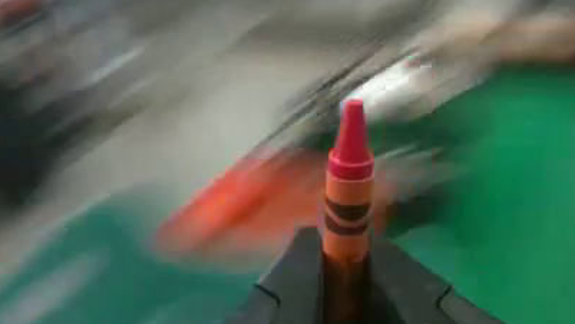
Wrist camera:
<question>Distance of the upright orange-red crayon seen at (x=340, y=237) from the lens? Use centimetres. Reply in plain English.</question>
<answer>The upright orange-red crayon seen at (x=340, y=237) lies at roughly 8 centimeters from the camera.</answer>
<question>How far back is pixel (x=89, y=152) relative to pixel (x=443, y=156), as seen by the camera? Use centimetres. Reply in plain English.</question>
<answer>Along the optical axis, pixel (x=89, y=152) is offset behind pixel (x=443, y=156) by 205 centimeters.</answer>
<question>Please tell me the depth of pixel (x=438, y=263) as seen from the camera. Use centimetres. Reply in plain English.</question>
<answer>Judging by eye, pixel (x=438, y=263) is 40 centimeters from the camera.</answer>
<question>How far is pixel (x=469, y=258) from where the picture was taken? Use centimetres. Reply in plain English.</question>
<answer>Relative to the camera, pixel (x=469, y=258) sits at a depth of 39 centimeters.</answer>
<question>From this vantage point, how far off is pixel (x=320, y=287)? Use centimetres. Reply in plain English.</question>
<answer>The range from the camera to pixel (x=320, y=287) is 8 centimeters.</answer>
